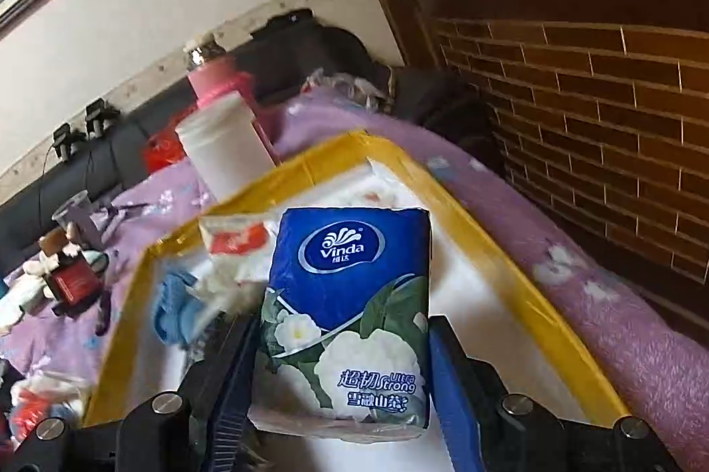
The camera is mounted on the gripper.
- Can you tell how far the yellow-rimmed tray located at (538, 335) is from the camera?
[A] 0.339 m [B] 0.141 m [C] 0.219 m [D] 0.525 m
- [B] 0.141 m
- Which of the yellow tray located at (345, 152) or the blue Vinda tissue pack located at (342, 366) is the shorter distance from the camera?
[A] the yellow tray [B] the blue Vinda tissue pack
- [B] the blue Vinda tissue pack
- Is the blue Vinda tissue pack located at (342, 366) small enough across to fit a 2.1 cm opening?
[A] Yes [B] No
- [B] No
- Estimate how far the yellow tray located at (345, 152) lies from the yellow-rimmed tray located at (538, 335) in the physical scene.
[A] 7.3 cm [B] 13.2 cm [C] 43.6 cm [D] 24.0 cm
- [D] 24.0 cm
